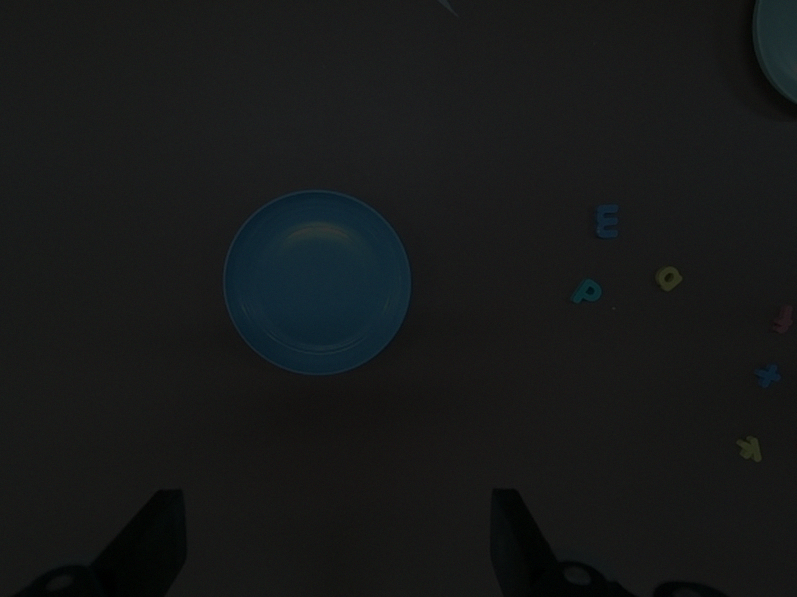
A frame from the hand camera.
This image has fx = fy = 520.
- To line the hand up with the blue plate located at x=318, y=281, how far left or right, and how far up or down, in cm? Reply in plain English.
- The horizontal and vertical correction to target the blue plate located at x=318, y=281 is 5.0 centimeters left and 5.1 centimeters up.
